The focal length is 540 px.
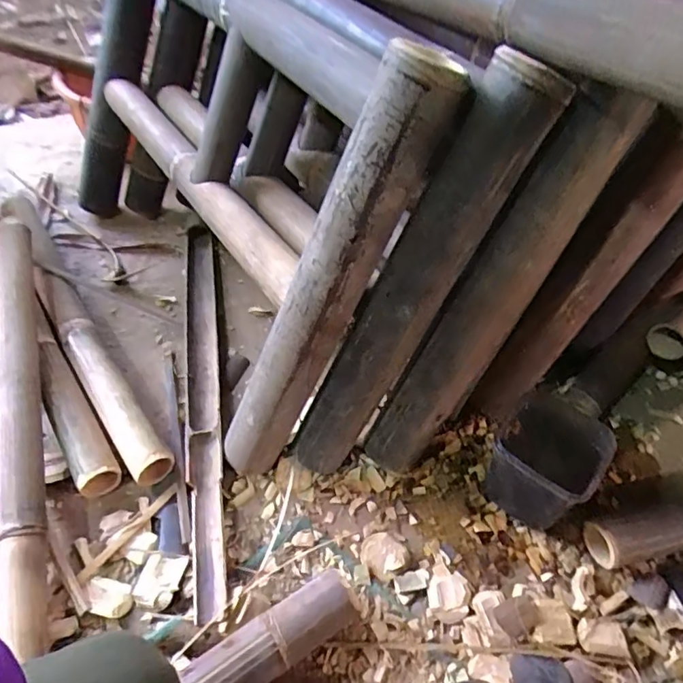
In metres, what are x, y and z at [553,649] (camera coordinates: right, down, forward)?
(0.222, 0.322, 0.561)

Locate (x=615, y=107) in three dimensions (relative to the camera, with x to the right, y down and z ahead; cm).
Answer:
(22.4, -19.2, 43.9)

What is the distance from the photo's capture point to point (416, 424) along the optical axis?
2.091 ft

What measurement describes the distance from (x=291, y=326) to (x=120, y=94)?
0.50 metres

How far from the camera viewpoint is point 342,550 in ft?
2.06

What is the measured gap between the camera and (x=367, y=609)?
0.58 meters

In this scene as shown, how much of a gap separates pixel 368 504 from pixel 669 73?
52.6 cm

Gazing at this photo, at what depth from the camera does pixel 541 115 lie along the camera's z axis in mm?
440

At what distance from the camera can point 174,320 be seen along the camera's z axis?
2.771 ft

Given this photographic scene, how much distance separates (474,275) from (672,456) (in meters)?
0.45

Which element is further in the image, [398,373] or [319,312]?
[398,373]

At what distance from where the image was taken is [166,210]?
1.05 metres

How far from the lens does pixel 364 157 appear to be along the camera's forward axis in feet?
1.49

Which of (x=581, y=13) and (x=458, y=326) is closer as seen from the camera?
(x=581, y=13)

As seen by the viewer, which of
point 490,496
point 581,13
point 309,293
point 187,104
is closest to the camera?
point 581,13

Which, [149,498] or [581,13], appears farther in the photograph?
[149,498]

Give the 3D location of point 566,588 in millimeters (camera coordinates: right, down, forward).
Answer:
(254, 279, 606)

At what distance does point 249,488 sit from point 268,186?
0.39 metres

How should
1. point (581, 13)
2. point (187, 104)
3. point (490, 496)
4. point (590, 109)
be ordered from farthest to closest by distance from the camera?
1. point (187, 104)
2. point (490, 496)
3. point (590, 109)
4. point (581, 13)

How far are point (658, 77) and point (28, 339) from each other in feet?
2.46

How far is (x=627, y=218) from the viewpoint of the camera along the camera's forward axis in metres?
0.57

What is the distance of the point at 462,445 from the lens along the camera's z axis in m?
0.72

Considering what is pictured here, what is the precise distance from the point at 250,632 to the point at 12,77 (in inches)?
63.16
